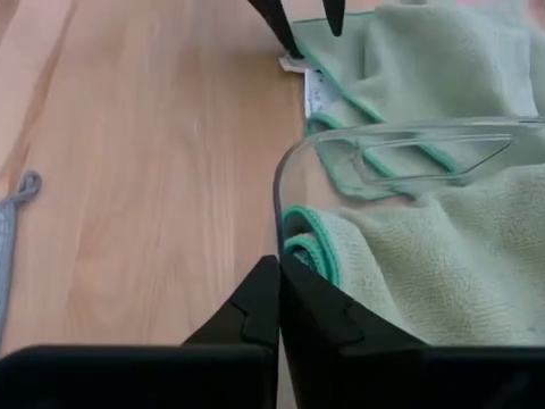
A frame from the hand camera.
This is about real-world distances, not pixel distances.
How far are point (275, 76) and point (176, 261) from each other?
around 6.9 in
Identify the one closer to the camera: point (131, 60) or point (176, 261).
point (176, 261)
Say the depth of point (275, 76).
around 12.0 in
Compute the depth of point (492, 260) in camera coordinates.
around 8.0 in
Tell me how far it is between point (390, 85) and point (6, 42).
around 11.9 in
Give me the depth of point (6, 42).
around 10.8 in
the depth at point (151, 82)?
around 11.0 in
